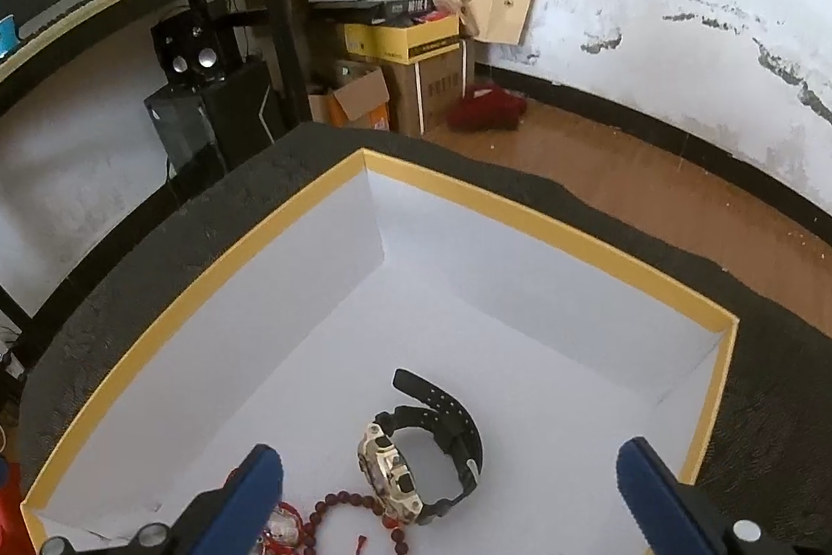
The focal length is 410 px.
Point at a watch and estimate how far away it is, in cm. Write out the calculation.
Position in the image: (444, 417)
Edges: (366, 426), (477, 484)
Size in the image = √((477 - 366)² + (484 - 426)²) = 125 px
Actual size ≈ 6.8 cm
Depth = focal length · actual size / size in the image = 410 · 6.8 / 125 = 22.3 cm
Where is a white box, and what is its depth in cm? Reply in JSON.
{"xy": [571, 350], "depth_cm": 27.0}
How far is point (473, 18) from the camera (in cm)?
110.2
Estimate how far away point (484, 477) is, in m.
0.238
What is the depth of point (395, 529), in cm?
21.8
